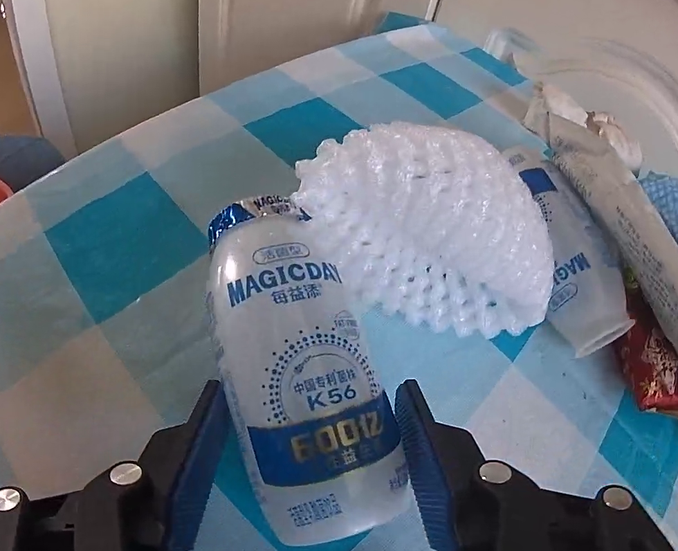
Say the depth of pixel 288,113. In millimetres, please. Answer in a sentence. Answer: Pixel 288,113 is at a depth of 222 mm.
Say which is nearer to the lens: pixel 190,462 or pixel 454,247. Answer in a sentence. Answer: Weighing pixel 190,462 against pixel 454,247 for camera distance, the nearer is pixel 190,462.
From where this photo was taken, how far away is pixel 477,500 in millimetres? Answer in a sentence. Answer: Looking through the camera, pixel 477,500 is about 72 mm away.
